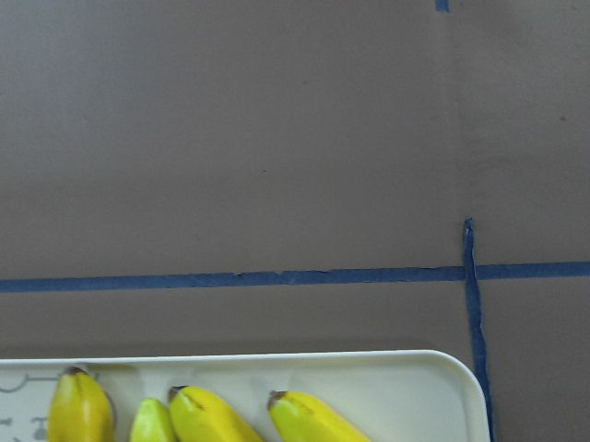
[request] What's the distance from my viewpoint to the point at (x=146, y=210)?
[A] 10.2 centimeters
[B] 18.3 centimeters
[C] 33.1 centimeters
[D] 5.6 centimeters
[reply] [C] 33.1 centimeters
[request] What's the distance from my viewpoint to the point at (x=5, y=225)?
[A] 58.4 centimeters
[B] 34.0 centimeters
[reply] [B] 34.0 centimeters
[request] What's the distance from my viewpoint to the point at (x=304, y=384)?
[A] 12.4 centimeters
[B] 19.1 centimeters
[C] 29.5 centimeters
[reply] [C] 29.5 centimeters
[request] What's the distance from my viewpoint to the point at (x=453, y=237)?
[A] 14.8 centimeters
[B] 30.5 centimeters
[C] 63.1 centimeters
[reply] [B] 30.5 centimeters
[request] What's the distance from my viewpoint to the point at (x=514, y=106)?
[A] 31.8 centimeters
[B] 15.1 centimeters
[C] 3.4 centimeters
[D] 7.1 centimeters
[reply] [A] 31.8 centimeters
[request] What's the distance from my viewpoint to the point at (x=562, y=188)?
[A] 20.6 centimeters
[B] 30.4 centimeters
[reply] [B] 30.4 centimeters
